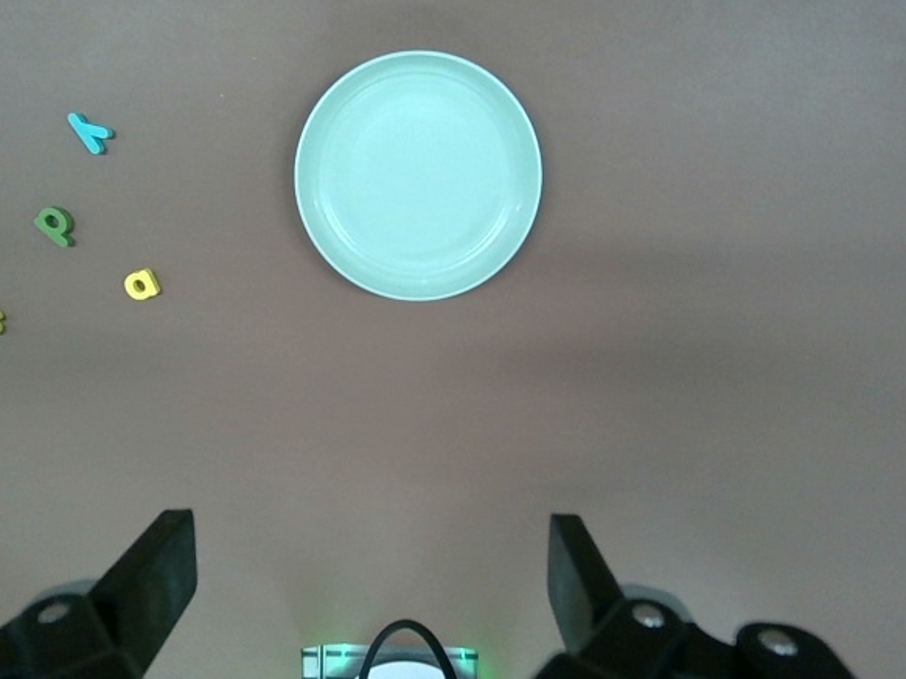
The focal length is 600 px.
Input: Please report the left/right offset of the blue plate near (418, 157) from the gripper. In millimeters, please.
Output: right by 15 millimeters
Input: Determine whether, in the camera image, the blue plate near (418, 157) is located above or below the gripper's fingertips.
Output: above
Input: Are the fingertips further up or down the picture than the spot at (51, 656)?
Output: up
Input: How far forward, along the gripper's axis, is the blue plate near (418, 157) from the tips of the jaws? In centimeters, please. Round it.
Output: 35 centimeters
